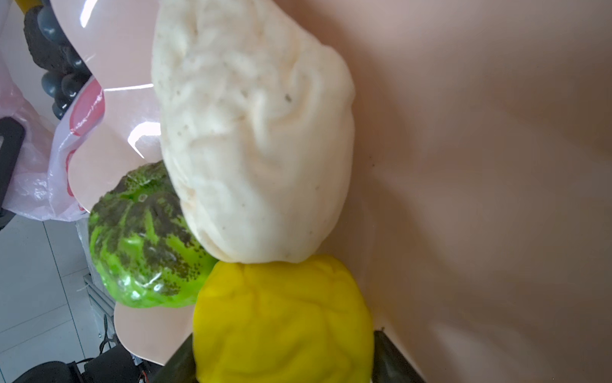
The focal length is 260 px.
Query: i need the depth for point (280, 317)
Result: 6.8 cm
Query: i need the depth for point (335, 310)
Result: 7.4 cm
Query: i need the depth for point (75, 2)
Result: 10.1 cm
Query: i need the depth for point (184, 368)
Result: 7.0 cm
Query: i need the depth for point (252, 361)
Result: 6.5 cm
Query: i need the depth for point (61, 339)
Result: 54.9 cm
